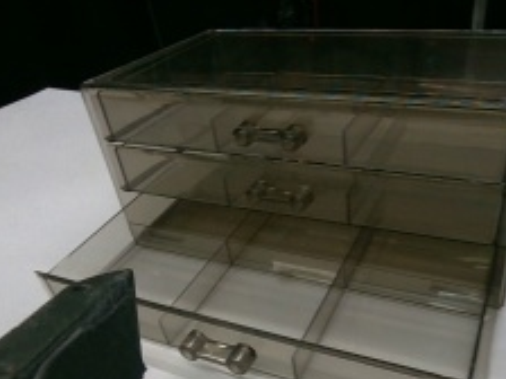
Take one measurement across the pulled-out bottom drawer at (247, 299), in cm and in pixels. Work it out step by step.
Actual size ~ 22.4 cm
Edge pixels: (54, 267), (484, 339)
Apparent size = sqrt((484 - 54)**2 + (339 - 267)**2) = 436 px
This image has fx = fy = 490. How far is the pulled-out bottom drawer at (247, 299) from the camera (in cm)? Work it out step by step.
Distance from the camera = focal length * actual size / apparent size = 490 * 22.4 / 436 = 25.2 cm
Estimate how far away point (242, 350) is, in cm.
21.5
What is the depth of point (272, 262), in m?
0.29
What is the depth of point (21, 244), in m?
0.34
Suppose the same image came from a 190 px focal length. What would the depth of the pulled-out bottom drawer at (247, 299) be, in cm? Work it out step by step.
Distance from the camera = focal length * actual size / apparent size = 190 * 22.4 / 436 = 9.8 cm
